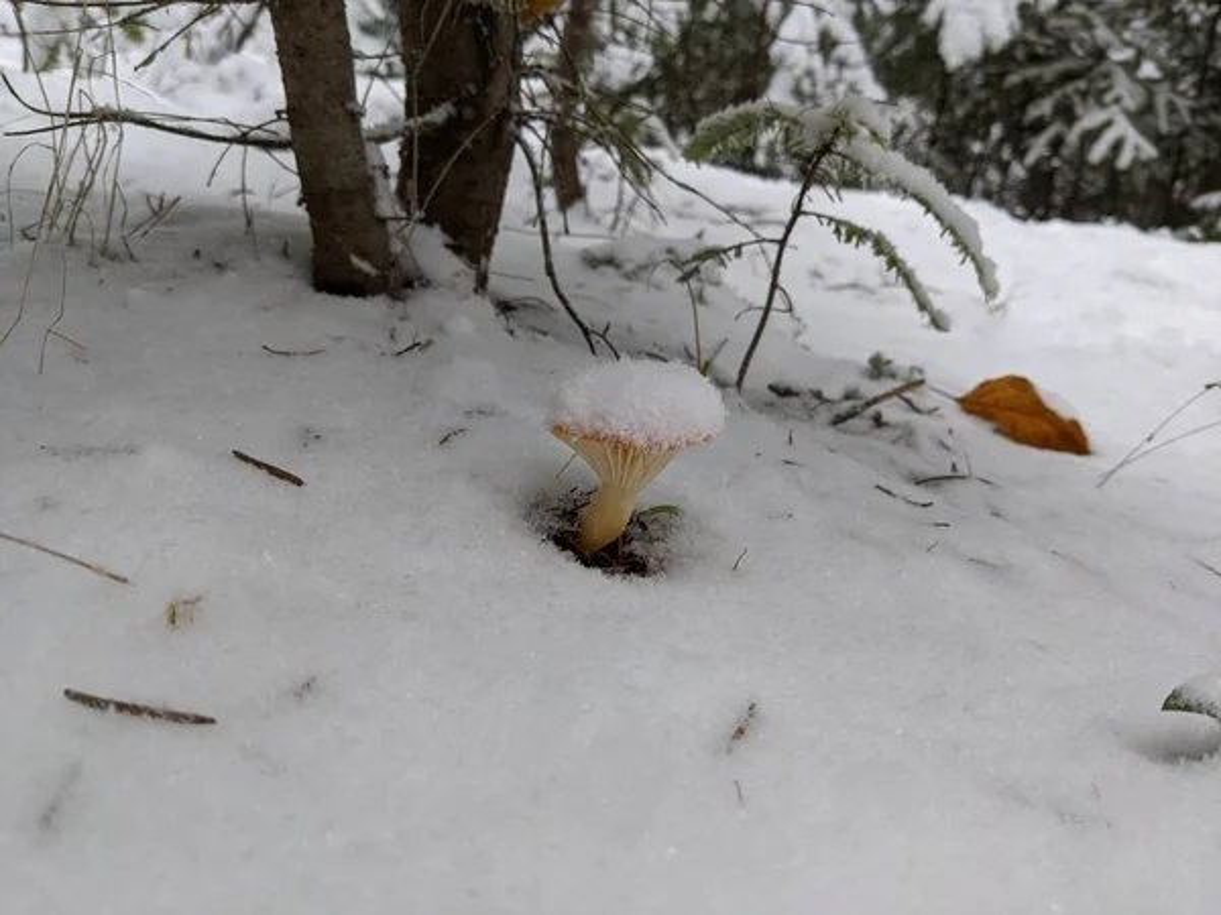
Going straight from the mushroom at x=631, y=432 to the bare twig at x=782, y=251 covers 21.3cm.
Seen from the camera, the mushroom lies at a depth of 38.4cm.
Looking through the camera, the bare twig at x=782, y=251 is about 55.9cm away.
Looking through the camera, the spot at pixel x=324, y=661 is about 35.7cm away.
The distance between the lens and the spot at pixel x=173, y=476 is 40.9cm.
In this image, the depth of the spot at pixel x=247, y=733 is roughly 33.2cm.
